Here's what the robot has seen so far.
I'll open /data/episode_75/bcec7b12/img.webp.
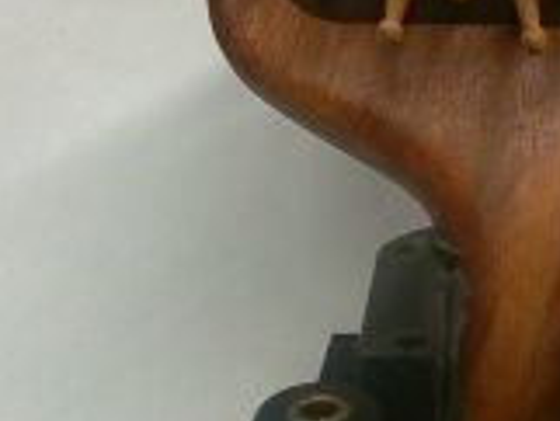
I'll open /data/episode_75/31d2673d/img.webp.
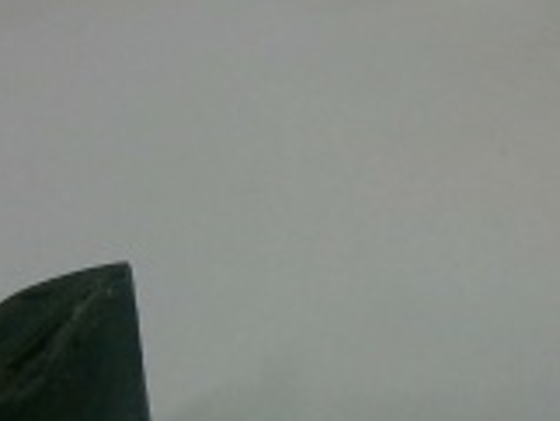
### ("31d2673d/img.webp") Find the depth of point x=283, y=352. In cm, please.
17.2

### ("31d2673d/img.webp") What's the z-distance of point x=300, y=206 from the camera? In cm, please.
20.8

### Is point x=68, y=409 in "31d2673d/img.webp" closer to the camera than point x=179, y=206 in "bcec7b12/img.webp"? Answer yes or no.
yes

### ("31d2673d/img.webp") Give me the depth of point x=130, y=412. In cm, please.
8.7

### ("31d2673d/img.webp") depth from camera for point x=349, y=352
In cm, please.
17.1

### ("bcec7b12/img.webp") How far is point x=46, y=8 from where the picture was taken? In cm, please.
30.4

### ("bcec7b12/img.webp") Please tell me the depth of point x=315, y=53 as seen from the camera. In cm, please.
8.3

